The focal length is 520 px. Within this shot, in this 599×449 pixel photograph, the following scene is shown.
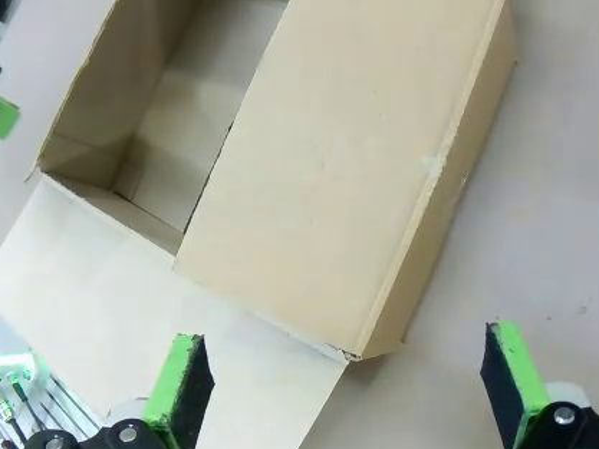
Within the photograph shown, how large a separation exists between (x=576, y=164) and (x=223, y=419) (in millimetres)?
307

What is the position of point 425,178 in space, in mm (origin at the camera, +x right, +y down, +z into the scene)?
(71, -26, 286)

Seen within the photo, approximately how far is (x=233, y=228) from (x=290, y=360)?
88 mm

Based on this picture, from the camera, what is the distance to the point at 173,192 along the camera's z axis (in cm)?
50.7

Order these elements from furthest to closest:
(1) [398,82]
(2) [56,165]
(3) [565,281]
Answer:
(2) [56,165] > (3) [565,281] > (1) [398,82]

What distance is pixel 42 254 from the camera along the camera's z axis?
0.420 metres

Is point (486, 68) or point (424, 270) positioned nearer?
point (486, 68)

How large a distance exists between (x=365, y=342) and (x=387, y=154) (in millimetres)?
108

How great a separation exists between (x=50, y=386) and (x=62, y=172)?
1.402 ft

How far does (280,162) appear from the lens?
11.76 inches

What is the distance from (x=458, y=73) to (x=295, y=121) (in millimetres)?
100

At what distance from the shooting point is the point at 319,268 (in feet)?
0.965

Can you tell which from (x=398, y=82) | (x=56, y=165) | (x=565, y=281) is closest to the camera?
(x=398, y=82)

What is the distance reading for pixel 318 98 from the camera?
29.6cm

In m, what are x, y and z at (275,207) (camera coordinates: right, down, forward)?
(-0.014, -0.010, 0.299)

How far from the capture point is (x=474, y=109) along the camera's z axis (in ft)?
1.022

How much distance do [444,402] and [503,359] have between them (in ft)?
0.890

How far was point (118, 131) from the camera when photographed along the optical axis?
1.720ft

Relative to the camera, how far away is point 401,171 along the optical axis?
0.945ft

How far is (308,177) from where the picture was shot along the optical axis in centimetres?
29.6

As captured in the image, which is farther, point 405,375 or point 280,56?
point 405,375

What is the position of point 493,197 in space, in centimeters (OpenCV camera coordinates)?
(14.6, -2.0, 37.3)
